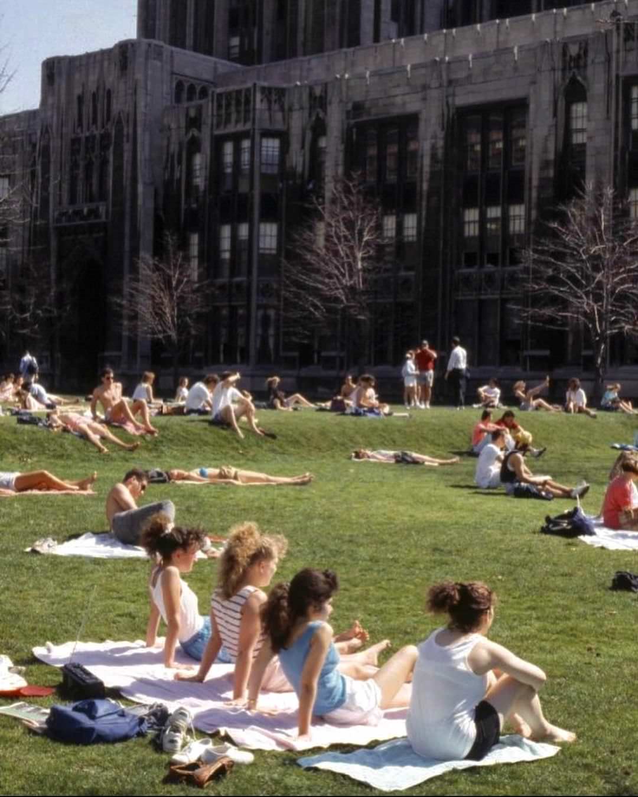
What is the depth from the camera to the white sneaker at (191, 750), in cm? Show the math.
Edges: (179, 763), (208, 737)
True size across the view ≈ 23.7 cm
Apparent size = √((208 - 179)² + (763 - 737)²) = 39 px
Focal length ≈ 1520 px
Depth = focal length × true size / apparent size = 1520 × 23.7 / 39 = 923.7 cm
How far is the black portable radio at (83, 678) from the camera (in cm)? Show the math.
Edges: (60, 686), (105, 686)
True size across the view ≈ 31.5 cm
Apparent size = 105 - 60 = 45 px
Depth = focal length × true size / apparent size = 1520 × 31.5 / 45 = 1064.0 cm
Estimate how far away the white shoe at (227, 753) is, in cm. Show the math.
Edges: (202, 752), (254, 757)
True size across the view ≈ 31.6 cm
Apparent size = √((254 - 202)² + (757 - 752)²) = 52 px
Depth = focal length × true size / apparent size = 1520 × 31.6 / 52 = 923.7 cm
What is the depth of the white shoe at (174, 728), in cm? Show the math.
Edges: (184, 707), (169, 754)
True size across the view ≈ 30.7 cm
Apparent size = √((184 - 169)² + (754 - 707)²) = 49 px
Depth = focal length × true size / apparent size = 1520 × 30.7 / 49 = 952.3 cm
